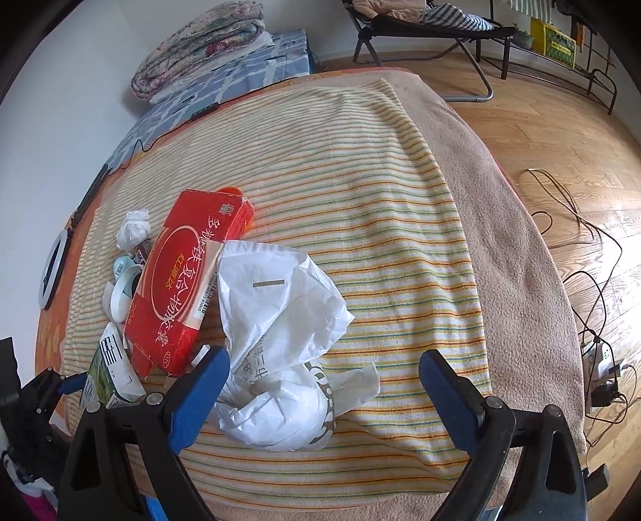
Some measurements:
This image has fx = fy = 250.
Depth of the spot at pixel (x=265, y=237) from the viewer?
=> Looks like 7.7 in.
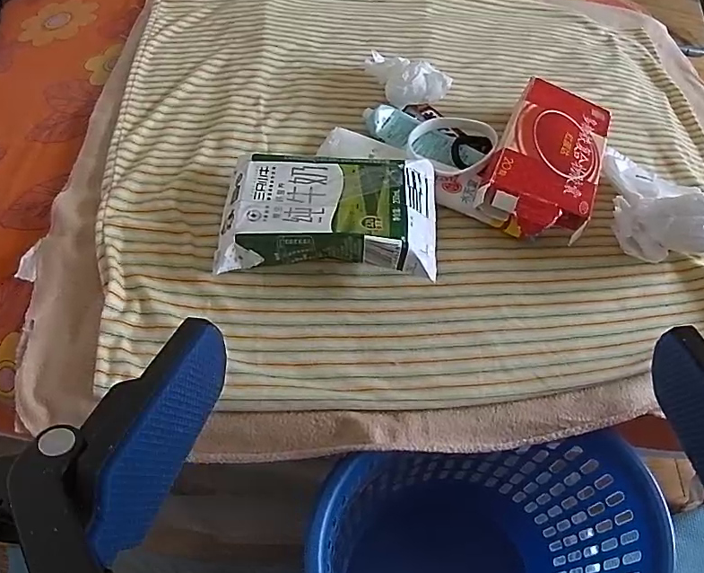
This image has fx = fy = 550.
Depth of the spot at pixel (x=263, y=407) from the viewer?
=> Looks like 12.1 in.
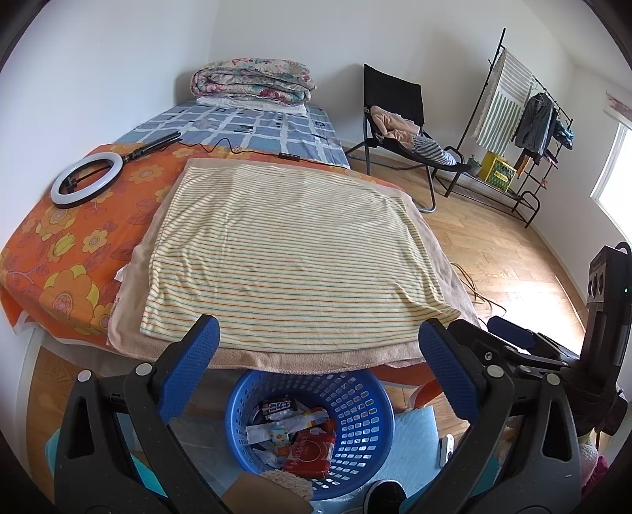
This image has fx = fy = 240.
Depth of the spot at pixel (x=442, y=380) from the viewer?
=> Looks like 3.2 in.
